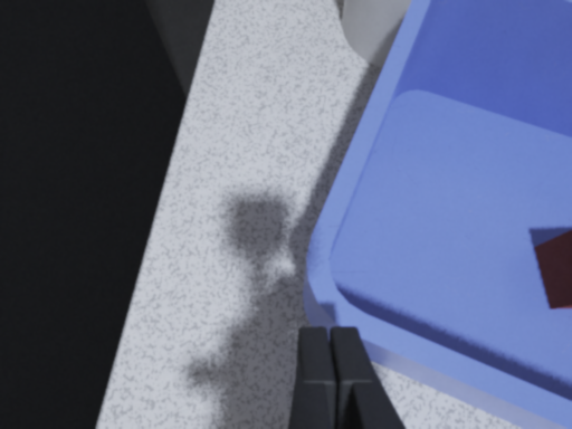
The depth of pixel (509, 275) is 20.7 cm.
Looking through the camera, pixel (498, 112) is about 24.1 cm away.
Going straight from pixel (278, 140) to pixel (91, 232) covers 54.9 cm.
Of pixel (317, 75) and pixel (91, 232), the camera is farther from pixel (91, 232).
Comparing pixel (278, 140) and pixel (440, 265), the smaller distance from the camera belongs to pixel (440, 265).
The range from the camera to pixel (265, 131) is 24.6 cm.
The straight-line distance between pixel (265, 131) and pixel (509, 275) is 16.4 cm.
